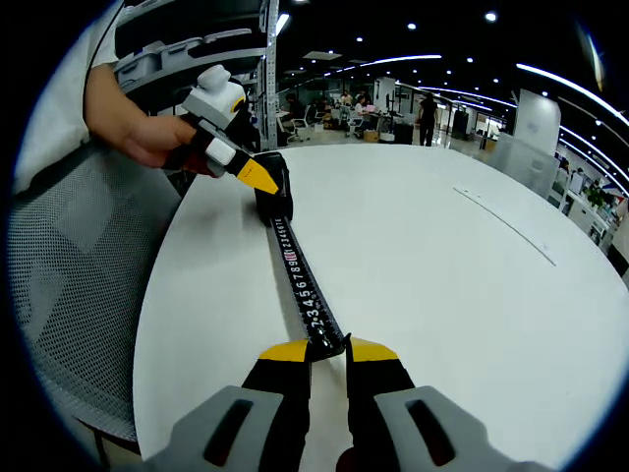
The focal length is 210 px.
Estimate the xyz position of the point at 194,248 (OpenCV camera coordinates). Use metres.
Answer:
(-0.168, 0.008, 0.234)

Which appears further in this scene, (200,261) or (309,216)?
(309,216)

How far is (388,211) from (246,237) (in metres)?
0.210

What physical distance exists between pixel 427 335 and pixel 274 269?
15.9 centimetres

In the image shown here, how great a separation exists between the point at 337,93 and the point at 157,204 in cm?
636.0

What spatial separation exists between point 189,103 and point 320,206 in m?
0.241

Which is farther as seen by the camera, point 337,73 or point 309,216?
point 337,73

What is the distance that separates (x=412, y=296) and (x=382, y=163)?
1.423ft

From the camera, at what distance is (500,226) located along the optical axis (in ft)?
0.953

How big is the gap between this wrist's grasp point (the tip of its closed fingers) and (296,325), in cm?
4.4

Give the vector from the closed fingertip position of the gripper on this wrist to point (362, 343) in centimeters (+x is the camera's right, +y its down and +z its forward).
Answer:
(1.6, -1.0, -2.9)

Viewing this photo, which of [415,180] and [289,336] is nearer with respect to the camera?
[289,336]

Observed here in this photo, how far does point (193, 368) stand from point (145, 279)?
0.168 m

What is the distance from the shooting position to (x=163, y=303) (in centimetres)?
16.4

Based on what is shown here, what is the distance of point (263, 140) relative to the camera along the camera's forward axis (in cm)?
102.8

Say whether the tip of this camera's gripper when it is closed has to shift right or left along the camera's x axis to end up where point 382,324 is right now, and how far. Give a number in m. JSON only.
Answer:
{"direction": "right", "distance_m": 0.046}

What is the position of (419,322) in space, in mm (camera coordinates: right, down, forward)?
(84, 70, 160)

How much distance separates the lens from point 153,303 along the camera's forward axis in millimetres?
161

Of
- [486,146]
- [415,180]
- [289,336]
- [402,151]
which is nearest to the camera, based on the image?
[289,336]

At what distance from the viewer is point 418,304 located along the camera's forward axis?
0.573ft

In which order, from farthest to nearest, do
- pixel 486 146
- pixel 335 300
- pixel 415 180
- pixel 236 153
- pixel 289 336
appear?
pixel 486 146, pixel 415 180, pixel 236 153, pixel 335 300, pixel 289 336

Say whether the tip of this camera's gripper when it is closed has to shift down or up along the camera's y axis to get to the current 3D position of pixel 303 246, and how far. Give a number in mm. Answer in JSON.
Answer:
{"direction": "up", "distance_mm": 57}

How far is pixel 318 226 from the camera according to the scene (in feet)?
0.896

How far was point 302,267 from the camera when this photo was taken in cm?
18.1

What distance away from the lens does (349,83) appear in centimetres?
489.1

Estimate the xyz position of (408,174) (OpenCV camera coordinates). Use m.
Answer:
(0.205, -0.163, 0.458)

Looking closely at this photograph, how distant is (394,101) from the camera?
449.6 centimetres
